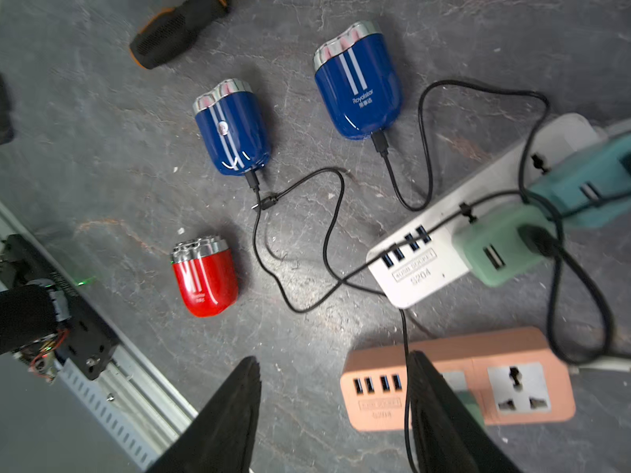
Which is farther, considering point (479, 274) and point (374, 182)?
point (374, 182)

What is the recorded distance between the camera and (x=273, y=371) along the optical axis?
0.276 meters

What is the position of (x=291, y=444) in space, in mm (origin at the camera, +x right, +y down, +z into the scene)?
(-24, 200, 281)

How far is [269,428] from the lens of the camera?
28.7 centimetres

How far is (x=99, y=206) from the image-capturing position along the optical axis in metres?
0.323

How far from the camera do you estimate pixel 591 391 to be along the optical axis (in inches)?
7.50

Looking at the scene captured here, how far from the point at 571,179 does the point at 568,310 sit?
12.5cm

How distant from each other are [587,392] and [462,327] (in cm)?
9.7

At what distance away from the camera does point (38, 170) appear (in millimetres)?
348

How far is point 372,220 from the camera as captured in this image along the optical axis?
8.84 inches

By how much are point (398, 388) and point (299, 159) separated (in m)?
0.197

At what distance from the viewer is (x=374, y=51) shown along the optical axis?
17.8cm

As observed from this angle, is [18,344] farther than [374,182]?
Yes

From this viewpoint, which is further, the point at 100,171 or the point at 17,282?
the point at 17,282

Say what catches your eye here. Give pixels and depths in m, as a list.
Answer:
- orange power strip (462,377): 0.190 m
- red shaver (204,278): 0.246 m
- teal adapter (590,184): 0.115 m
- white power strip (417,266): 0.188 m
- green adapter (499,245): 0.129 m

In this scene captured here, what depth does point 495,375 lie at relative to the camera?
0.599 ft

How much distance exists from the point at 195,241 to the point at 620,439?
369 mm

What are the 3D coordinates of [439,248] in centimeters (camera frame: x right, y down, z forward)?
(8.8, 0.7, 18.2)
